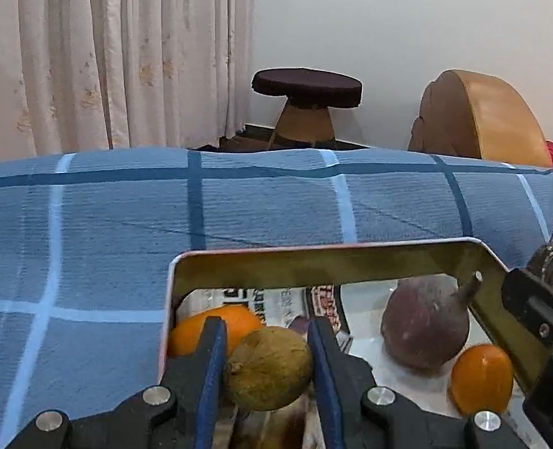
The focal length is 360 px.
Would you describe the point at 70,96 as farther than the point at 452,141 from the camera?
No

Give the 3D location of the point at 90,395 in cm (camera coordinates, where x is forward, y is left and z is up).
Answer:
(15.3, 9.6, -8.8)

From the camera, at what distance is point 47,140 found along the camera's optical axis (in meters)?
1.051

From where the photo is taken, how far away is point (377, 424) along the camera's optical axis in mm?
71

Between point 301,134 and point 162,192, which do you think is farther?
point 301,134

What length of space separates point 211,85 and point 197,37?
1.042 ft

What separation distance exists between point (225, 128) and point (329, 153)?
214.0 cm

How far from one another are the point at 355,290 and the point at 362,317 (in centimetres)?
1.9

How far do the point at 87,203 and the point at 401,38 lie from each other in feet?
7.700

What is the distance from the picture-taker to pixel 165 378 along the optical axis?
8.5 centimetres

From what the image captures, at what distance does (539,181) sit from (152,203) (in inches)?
14.66

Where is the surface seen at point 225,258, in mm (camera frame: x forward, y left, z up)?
(193, 28, -18)

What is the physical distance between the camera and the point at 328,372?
89mm

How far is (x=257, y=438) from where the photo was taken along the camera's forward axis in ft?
0.394

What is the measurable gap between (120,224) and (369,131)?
2.412m

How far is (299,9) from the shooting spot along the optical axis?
2.093m

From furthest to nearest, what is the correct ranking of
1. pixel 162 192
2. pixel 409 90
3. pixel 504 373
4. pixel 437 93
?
pixel 409 90, pixel 437 93, pixel 162 192, pixel 504 373

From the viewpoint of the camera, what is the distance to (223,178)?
0.830 ft

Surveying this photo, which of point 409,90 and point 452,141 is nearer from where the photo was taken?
point 452,141

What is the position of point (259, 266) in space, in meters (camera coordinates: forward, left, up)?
(0.202, 0.009, -0.024)

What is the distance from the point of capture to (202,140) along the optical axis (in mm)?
2093

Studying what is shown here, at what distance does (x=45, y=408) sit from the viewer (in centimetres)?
13.9

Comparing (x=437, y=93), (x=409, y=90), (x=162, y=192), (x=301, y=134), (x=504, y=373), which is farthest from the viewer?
(x=409, y=90)
